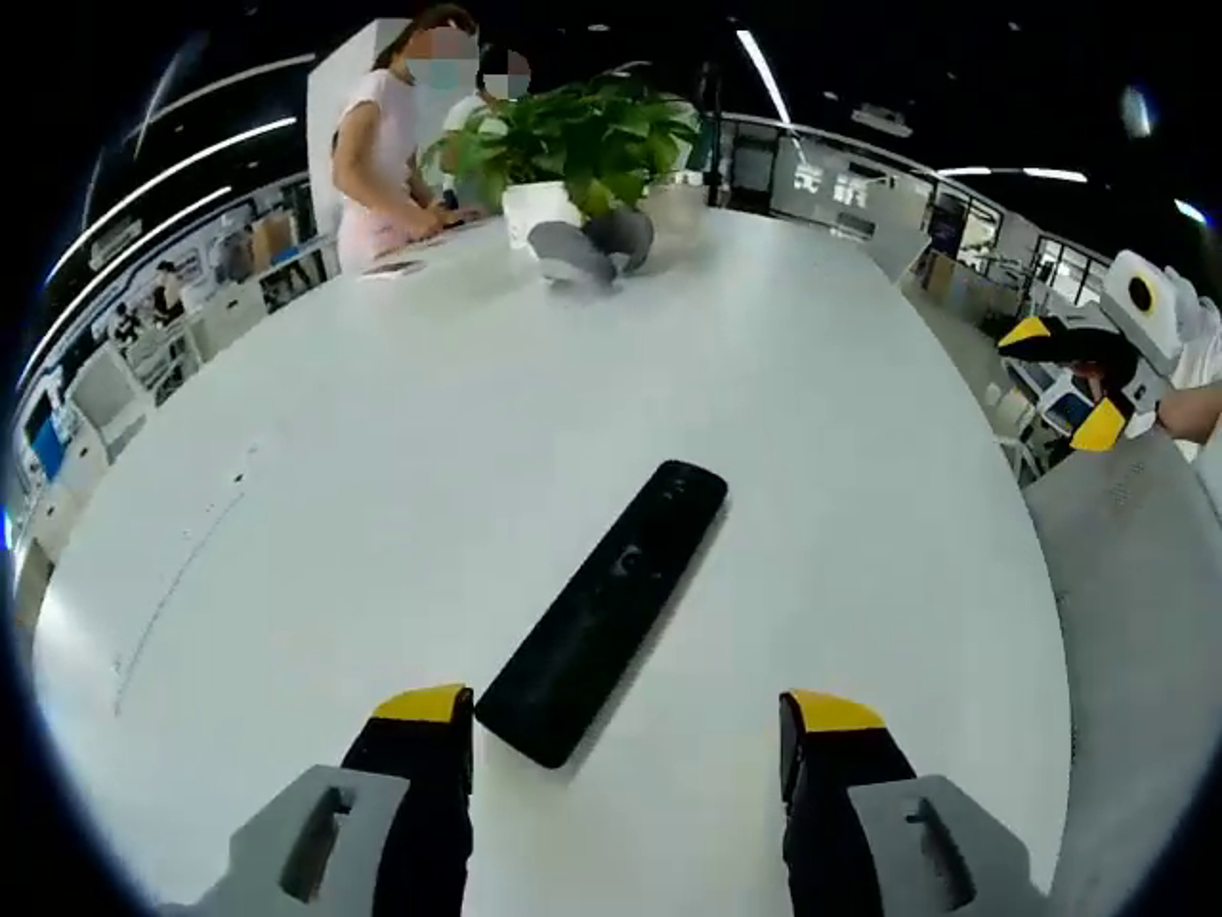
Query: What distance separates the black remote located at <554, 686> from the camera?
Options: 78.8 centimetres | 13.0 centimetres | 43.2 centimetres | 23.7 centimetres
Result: 13.0 centimetres
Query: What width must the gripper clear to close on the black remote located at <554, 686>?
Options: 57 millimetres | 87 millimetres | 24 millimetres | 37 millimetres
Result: 37 millimetres
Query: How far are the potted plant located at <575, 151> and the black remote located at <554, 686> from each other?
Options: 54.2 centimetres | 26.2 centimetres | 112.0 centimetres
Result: 54.2 centimetres
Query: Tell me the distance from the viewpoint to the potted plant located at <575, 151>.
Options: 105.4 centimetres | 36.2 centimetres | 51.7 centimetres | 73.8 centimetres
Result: 36.2 centimetres
